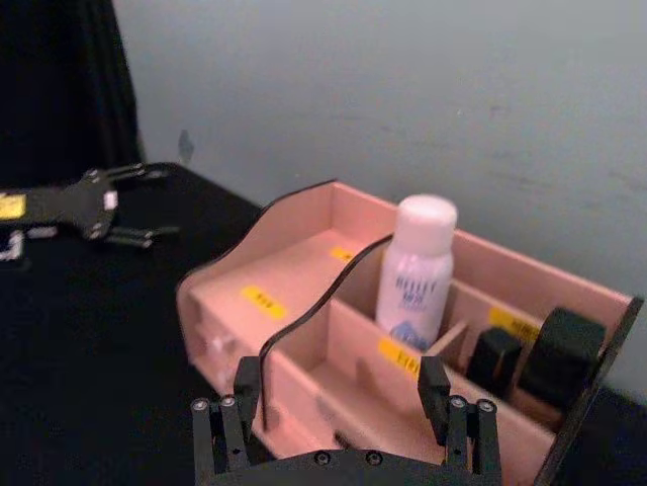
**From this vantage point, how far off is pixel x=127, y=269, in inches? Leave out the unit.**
19.9

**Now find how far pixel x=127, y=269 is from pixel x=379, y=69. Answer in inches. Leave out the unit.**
15.4

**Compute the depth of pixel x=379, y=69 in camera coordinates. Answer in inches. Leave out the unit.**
17.2

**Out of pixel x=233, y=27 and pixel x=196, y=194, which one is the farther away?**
pixel x=196, y=194

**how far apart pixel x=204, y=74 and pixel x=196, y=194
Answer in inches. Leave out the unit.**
8.2

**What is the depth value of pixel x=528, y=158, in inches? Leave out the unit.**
14.2

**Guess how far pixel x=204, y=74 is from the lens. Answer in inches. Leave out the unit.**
26.7

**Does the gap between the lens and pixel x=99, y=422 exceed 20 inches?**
no

